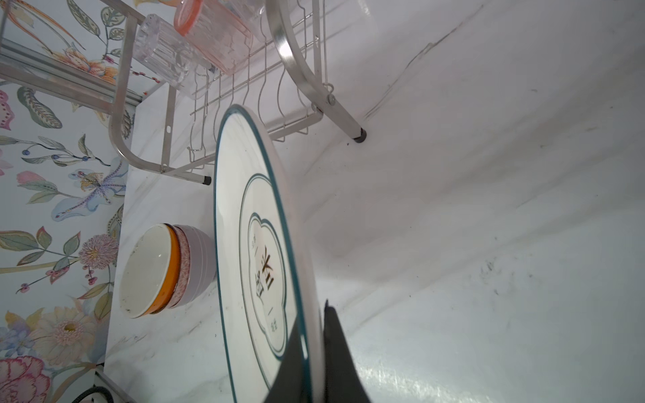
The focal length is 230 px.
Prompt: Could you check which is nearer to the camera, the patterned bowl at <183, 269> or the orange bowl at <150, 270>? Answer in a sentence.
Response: Between the patterned bowl at <183, 269> and the orange bowl at <150, 270>, the one closer to the camera is the patterned bowl.

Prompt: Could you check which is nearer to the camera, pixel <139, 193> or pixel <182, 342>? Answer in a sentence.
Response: Between pixel <139, 193> and pixel <182, 342>, the one closer to the camera is pixel <182, 342>.

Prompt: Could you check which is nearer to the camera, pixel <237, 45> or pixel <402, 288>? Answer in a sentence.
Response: Between pixel <237, 45> and pixel <402, 288>, the one closer to the camera is pixel <402, 288>.

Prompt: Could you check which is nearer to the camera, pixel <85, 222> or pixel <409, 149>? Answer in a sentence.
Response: Between pixel <85, 222> and pixel <409, 149>, the one closer to the camera is pixel <409, 149>.

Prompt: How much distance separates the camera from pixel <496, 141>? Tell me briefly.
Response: Pixel <496, 141> sits 19.5 centimetres from the camera.

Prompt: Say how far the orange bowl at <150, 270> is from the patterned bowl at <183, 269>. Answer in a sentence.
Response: The orange bowl at <150, 270> and the patterned bowl at <183, 269> sit about 9.7 centimetres from each other.

